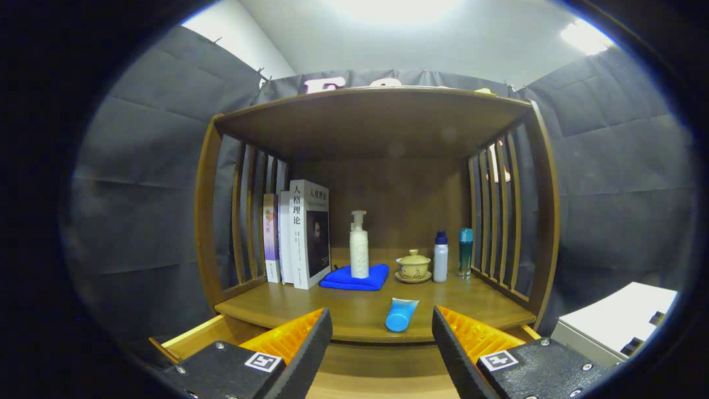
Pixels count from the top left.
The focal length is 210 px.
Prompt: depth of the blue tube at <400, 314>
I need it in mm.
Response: 235 mm

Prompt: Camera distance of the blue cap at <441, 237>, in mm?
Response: 448 mm

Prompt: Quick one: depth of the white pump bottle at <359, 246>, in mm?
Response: 489 mm

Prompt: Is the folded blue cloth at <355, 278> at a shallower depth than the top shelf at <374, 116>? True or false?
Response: false

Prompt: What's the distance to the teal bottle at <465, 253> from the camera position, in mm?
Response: 451 mm

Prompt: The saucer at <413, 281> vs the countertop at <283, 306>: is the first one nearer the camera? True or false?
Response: false

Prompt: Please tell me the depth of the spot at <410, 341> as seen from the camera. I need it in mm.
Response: 216 mm

